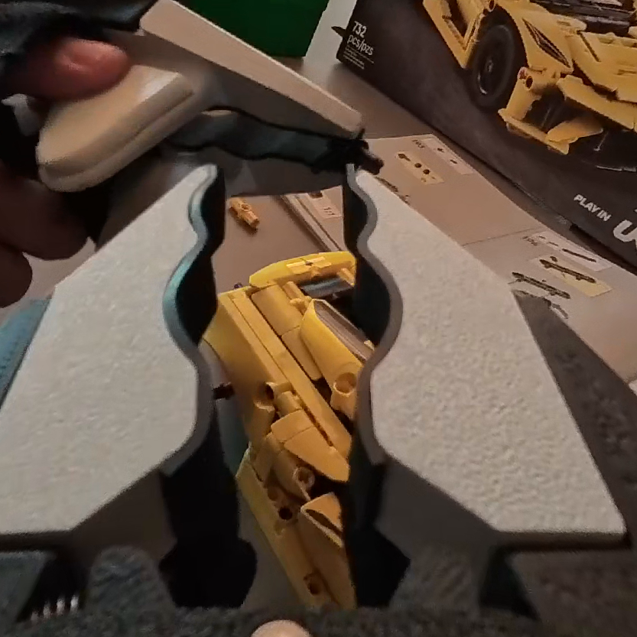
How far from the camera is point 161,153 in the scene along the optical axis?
18.4 cm

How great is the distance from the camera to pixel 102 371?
0.082 m

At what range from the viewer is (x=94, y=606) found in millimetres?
60

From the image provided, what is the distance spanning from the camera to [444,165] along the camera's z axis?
49.7 cm

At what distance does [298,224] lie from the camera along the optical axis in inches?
15.36

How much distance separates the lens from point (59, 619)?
0.182 ft

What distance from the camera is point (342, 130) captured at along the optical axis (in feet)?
0.467

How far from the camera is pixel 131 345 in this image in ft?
0.283

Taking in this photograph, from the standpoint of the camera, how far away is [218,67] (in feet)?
0.474
